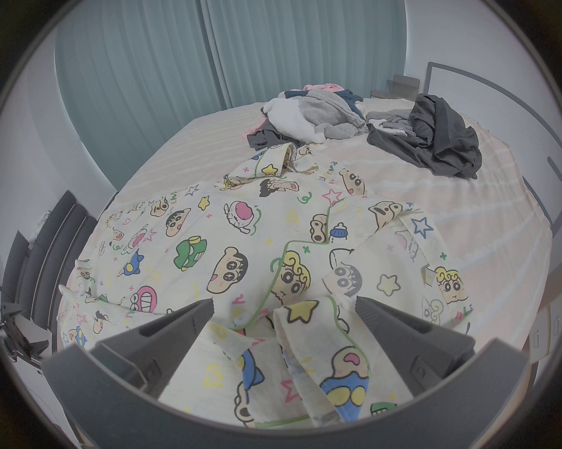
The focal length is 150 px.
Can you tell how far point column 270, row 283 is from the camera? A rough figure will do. approximately 12 centimetres
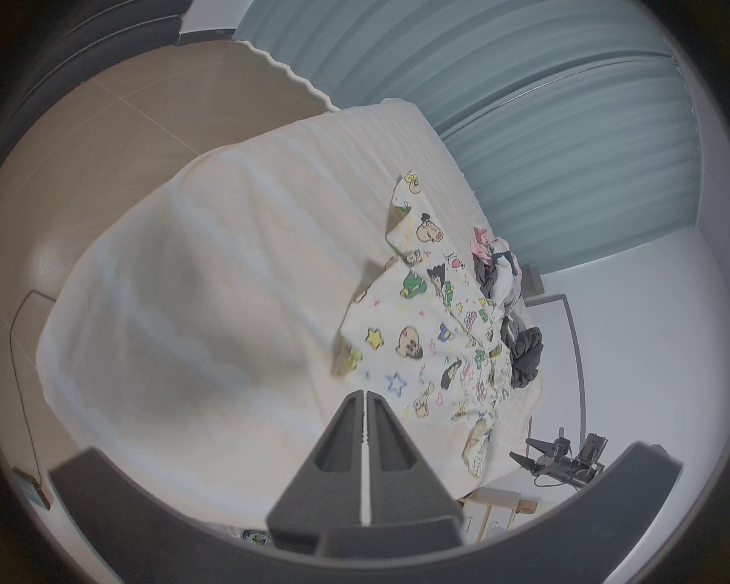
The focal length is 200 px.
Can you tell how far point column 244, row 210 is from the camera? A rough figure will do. approximately 14 centimetres
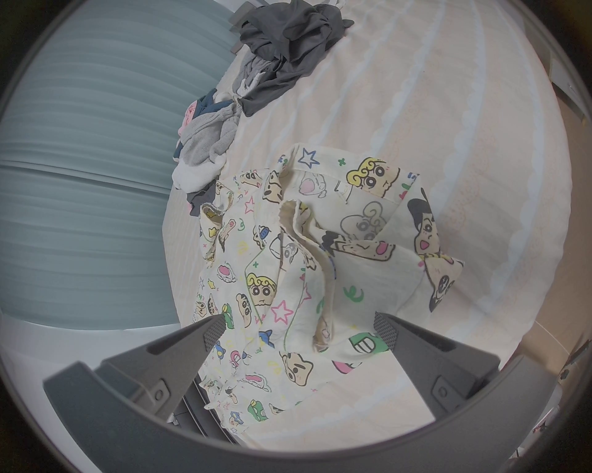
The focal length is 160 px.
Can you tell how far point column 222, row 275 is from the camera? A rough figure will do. approximately 27 centimetres
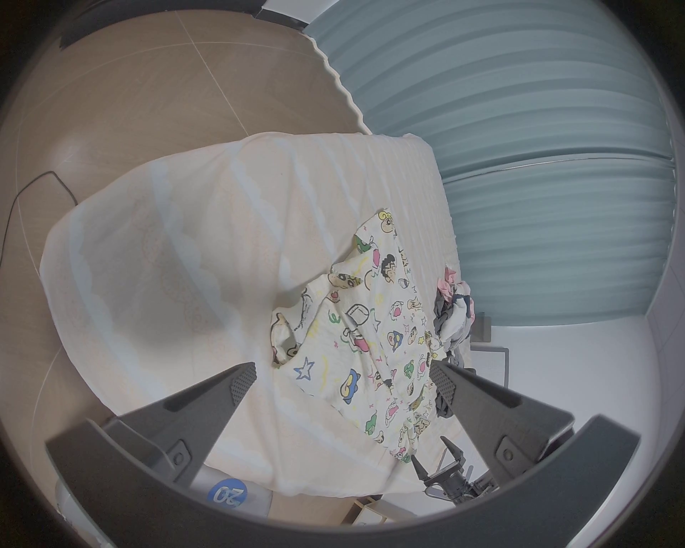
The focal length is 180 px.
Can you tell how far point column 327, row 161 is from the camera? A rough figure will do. approximately 24 centimetres
